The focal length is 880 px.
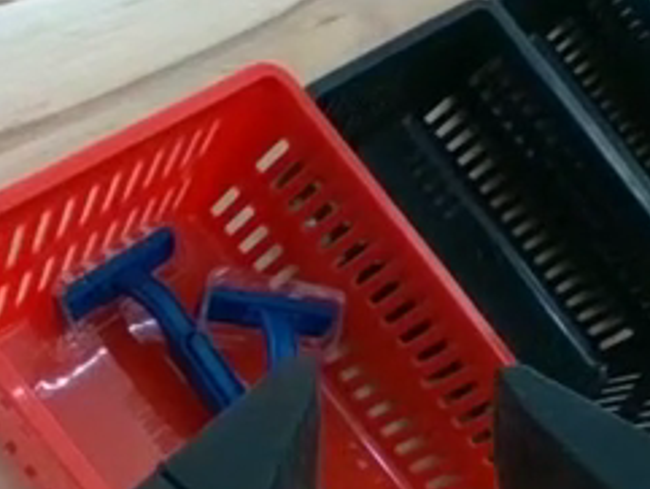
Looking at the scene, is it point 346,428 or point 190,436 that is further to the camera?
point 346,428

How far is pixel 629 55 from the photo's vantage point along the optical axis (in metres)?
0.407

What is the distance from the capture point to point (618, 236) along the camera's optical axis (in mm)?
321

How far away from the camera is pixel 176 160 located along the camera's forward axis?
0.228 m

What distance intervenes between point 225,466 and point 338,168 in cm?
16.3

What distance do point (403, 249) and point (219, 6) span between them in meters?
0.135

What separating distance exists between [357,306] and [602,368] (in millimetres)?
130

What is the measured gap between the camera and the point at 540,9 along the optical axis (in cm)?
39.2

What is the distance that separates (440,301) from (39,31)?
149mm

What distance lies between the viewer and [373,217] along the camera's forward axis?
23.5 centimetres

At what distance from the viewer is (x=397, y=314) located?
24.5 centimetres

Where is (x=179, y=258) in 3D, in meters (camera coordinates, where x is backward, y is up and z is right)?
(-0.252, -0.004, -0.042)

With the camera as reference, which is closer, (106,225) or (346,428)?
(106,225)

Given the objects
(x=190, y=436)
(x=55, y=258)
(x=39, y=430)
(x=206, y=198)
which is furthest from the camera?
(x=206, y=198)

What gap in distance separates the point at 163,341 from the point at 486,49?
161mm

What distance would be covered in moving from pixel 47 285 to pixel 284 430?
0.152 meters

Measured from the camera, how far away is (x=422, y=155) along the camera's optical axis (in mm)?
335

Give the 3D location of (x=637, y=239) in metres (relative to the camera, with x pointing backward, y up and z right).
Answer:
(-0.317, 0.002, 0.114)

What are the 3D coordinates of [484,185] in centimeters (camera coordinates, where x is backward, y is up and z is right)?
(-34.0, 2.3, 6.2)

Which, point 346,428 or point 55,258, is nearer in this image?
point 55,258

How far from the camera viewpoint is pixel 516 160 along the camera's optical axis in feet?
1.084

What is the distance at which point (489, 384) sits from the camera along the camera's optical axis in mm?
238

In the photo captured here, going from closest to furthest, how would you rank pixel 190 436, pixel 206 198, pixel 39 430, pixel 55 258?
pixel 39 430, pixel 55 258, pixel 190 436, pixel 206 198
